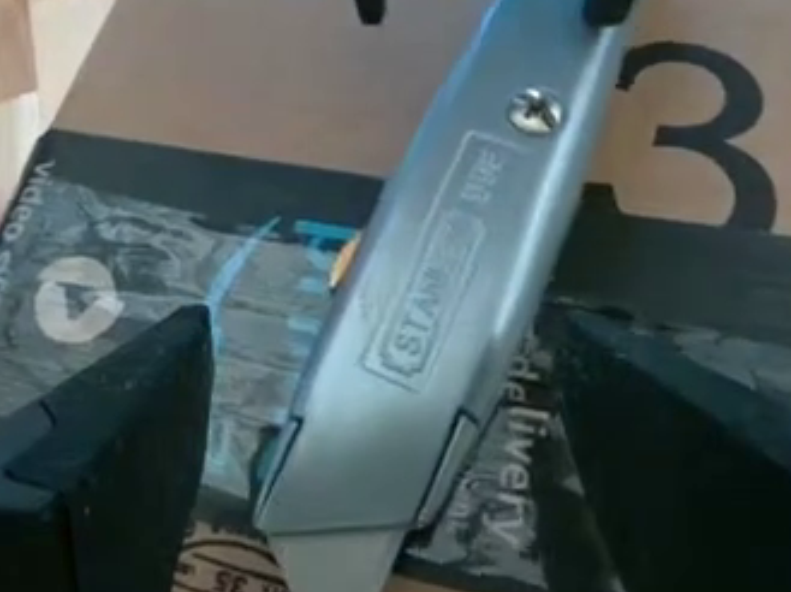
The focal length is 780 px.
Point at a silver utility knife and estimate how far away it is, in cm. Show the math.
Location: (441, 292)
Endpoints: (368, 227), (538, 300)
Apparent span = sqrt((538 - 368)^2 + (300 - 227)^2) = 185 px
Real span ≈ 3.1 cm
Depth = focal length * real span / apparent span = 780 * 3.1 / 185 = 13.1 cm
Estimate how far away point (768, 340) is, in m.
0.13
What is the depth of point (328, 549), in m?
0.12
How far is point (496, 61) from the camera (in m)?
0.14
